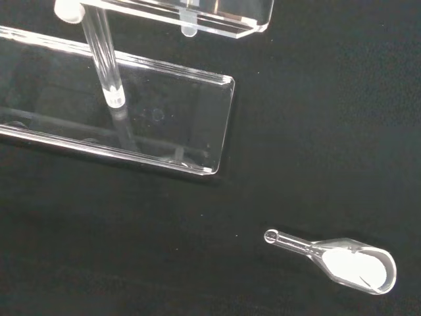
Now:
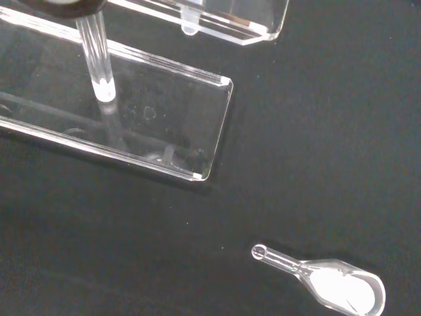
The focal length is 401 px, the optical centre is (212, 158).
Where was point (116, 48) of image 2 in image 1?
[122, 57]
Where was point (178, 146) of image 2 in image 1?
[187, 146]
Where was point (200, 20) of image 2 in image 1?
[198, 19]
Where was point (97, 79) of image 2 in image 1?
[107, 87]
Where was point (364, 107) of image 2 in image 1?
[362, 93]
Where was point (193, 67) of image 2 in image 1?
[196, 69]
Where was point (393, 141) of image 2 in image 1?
[393, 123]
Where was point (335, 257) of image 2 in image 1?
[345, 236]
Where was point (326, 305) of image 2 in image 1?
[340, 282]
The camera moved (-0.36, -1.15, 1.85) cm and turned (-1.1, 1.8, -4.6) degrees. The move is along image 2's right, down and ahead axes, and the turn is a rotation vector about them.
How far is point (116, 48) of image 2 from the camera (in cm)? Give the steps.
Same point in image 1: (122, 57)
Lens distortion: small
Without the rotation = (122, 57) rotated by (1.1, -1.8, 4.6) degrees = (117, 41)
Disparity in y = 41 - 48 = -7 px, too small to triangulate
Depth by eye: about 35.1 cm
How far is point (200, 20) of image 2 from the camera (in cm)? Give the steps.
Same point in image 1: (198, 19)
Lens distortion: small
Without the rotation = (198, 19) rotated by (1.1, -1.8, 4.6) degrees = (197, 9)
Disparity in y = 9 - 20 = -11 px
Pixels from centre = 9 - 158 = -149 px
Depth = (focal length * move down - pixels from centre * move ahead) / disparity = (401 * (-1.15) - (-149) * 1.85) / (-11) = (-461.15 - (-275.65)) / (-11) = -185.5 / (-11) = 16.9 cm
